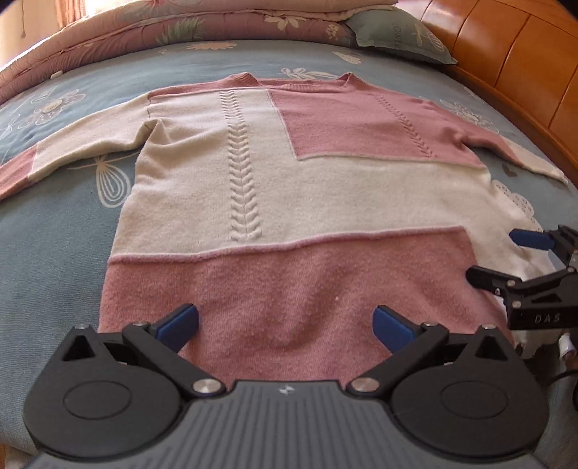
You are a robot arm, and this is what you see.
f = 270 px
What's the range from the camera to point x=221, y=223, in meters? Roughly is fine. The depth is 0.19 meters.
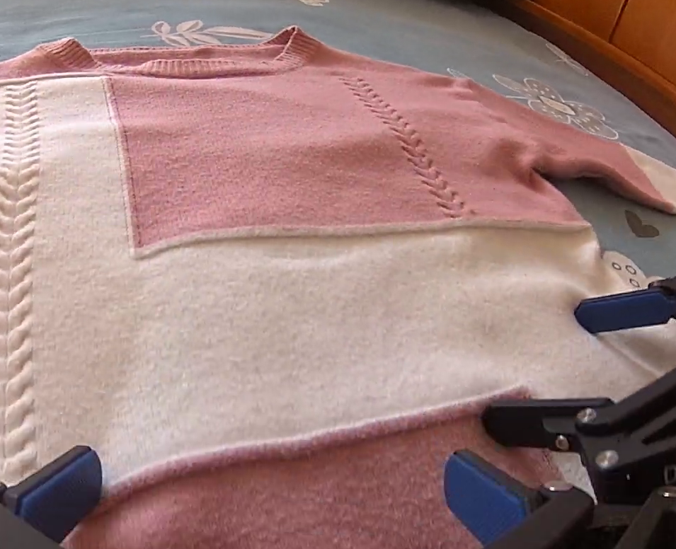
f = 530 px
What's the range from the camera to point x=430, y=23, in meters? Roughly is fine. The depth is 0.71 meters.
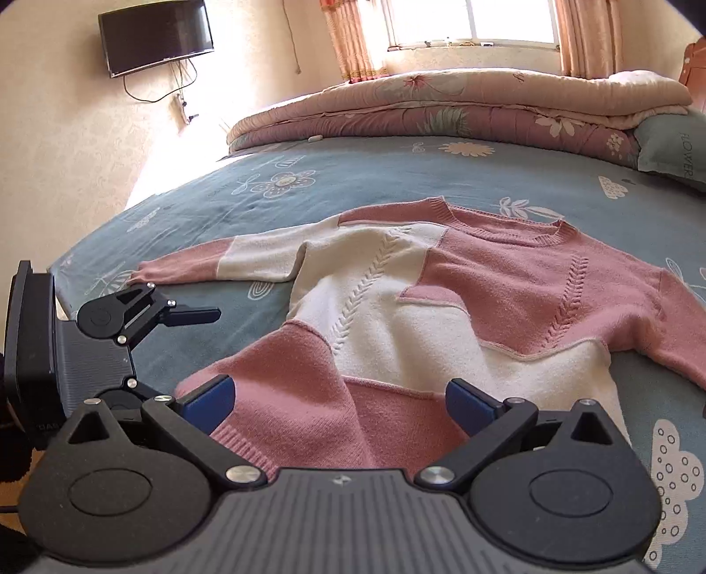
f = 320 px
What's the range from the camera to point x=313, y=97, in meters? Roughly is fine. The depth is 1.09 meters.
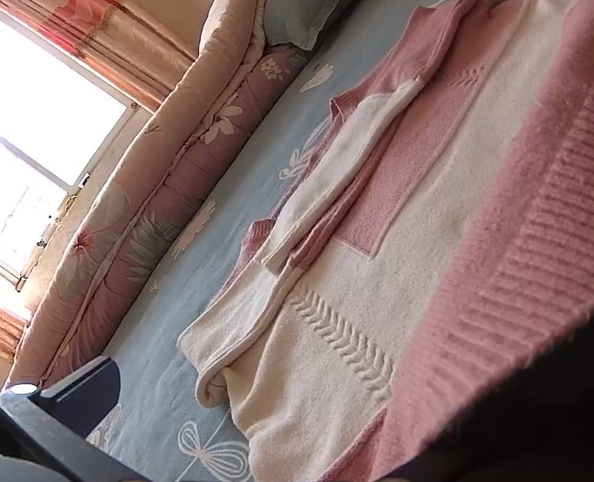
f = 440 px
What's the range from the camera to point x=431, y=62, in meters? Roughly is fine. The depth is 0.37 meters.
